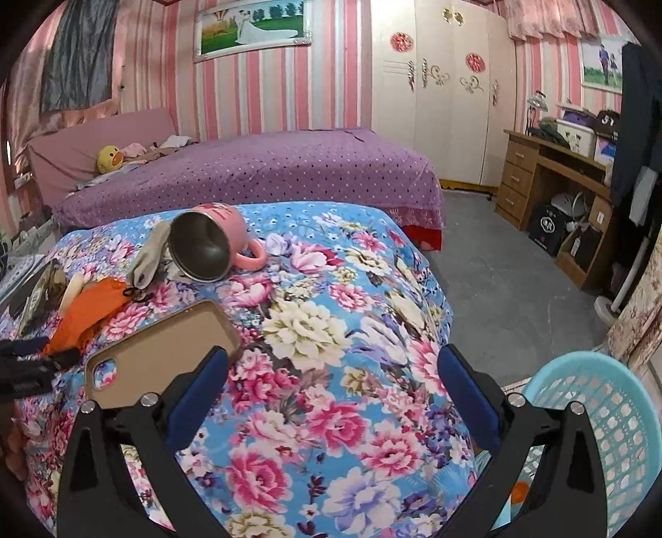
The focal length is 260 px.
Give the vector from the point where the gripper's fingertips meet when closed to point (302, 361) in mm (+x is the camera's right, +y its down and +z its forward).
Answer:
(-21, 25, 37)

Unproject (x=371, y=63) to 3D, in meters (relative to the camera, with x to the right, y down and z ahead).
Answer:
(0.344, -1.786, 1.632)

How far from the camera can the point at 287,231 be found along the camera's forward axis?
310mm

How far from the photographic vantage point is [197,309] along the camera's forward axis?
20.5 centimetres

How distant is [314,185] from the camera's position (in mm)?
881

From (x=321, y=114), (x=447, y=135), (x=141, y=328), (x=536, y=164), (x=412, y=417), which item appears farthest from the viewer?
(x=321, y=114)

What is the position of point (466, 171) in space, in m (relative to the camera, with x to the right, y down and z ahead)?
(1.346, -1.005, 2.160)

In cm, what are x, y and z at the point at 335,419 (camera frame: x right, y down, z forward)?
(0.2, 8.7, 13.3)

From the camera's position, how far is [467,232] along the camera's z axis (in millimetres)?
1481

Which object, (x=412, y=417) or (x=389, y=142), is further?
(x=389, y=142)

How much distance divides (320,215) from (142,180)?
42.12 inches

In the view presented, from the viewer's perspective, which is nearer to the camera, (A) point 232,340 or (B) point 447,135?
(A) point 232,340

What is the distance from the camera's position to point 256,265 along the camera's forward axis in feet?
0.826

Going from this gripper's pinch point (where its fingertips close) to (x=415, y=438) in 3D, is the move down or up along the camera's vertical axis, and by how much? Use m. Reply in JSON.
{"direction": "down", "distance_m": 0.060}

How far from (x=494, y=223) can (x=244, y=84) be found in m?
2.790

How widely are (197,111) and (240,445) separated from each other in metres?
3.210

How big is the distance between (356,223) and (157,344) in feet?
0.867

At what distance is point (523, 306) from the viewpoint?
90.0cm

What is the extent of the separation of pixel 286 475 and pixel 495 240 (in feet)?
5.634

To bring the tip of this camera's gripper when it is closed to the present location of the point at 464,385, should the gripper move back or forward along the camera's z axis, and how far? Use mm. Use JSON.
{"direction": "back", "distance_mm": 49}

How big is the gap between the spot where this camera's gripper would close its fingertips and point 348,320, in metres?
0.063

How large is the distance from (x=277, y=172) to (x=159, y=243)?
28.07 inches

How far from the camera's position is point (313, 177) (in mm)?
867

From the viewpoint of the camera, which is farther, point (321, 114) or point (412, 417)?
point (321, 114)

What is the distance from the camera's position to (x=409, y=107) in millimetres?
1832

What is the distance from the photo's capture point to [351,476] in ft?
0.337

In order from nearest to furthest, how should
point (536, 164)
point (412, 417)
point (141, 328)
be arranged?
point (412, 417) < point (141, 328) < point (536, 164)
